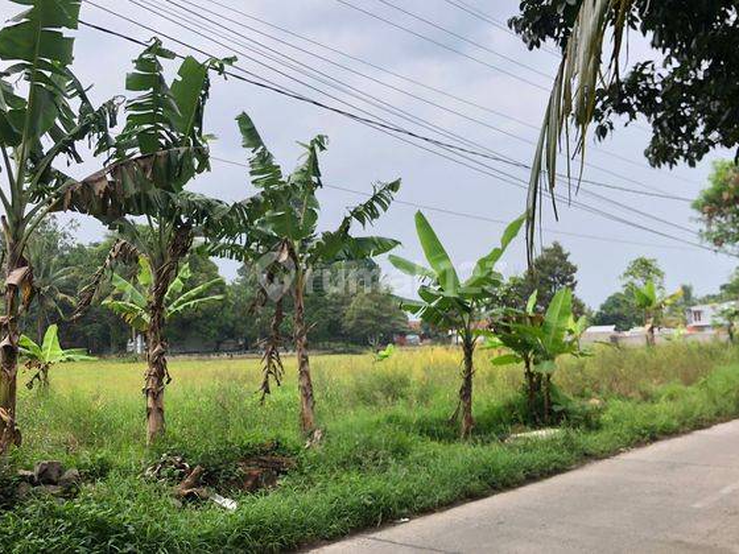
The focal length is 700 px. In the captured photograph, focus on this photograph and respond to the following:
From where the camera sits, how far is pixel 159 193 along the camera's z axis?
22.1 ft

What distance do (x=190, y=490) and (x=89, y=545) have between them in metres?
1.60

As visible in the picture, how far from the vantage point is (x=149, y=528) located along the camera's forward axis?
5.15 metres

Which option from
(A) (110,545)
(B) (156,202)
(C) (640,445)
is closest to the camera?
(A) (110,545)

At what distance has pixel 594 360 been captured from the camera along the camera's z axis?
18120mm

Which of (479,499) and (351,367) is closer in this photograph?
(479,499)

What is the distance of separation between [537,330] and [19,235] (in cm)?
757

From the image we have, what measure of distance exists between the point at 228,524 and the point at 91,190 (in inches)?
124

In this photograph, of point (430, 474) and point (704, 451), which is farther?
point (704, 451)

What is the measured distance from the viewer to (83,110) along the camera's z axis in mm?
7763

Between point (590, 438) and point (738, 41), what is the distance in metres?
6.68

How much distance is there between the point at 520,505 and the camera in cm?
701

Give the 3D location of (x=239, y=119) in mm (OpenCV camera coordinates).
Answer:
(-1777, -2158, 9571)

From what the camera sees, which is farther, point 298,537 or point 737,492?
point 737,492

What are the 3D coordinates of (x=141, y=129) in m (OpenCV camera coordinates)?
(-2.45, -1.58, 7.54)

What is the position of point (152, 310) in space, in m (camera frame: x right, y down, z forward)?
(-2.39, 0.37, 7.72)

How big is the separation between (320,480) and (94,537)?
263 centimetres

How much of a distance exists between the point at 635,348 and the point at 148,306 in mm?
17161

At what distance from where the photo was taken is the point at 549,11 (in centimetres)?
516

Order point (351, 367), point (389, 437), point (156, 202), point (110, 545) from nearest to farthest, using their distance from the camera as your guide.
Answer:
1. point (110, 545)
2. point (156, 202)
3. point (389, 437)
4. point (351, 367)

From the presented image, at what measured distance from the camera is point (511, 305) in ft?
41.8

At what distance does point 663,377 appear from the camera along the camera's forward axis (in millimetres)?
17826

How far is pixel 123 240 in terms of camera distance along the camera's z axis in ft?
26.6
